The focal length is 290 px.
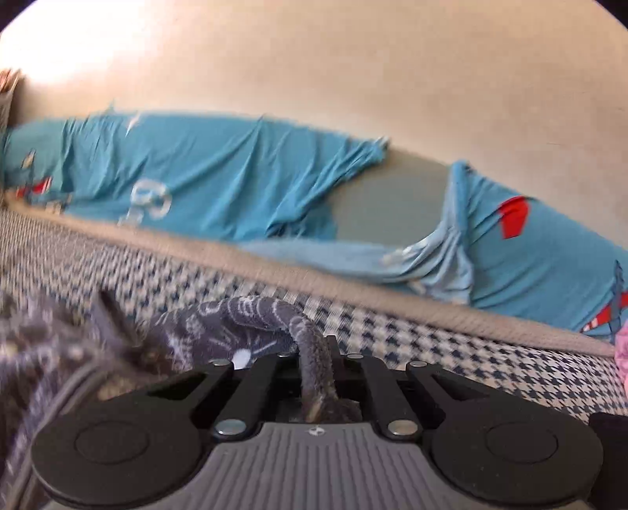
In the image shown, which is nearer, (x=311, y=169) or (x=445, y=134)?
(x=311, y=169)

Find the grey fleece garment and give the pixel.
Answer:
(236, 326)

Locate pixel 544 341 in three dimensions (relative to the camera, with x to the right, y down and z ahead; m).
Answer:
(0.309, 0.094, 0.297)

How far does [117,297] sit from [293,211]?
21.3 cm

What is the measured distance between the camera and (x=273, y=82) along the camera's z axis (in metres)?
0.348

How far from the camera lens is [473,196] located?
0.300 metres

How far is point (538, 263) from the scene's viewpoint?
30.5cm

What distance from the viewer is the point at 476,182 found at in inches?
11.97

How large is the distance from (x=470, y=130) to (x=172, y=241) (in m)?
0.426

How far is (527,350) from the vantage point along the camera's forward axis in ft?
0.954

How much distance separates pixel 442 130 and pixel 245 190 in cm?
27.7

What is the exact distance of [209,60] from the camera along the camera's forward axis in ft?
1.105

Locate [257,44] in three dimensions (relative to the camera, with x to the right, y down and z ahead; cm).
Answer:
(-8.4, -32.6, 32.0)

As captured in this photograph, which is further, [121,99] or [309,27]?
[121,99]

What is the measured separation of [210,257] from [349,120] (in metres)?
0.255

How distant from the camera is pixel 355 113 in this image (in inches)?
14.00

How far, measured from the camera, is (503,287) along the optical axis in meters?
0.318

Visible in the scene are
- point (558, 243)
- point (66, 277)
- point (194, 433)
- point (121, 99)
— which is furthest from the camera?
point (121, 99)
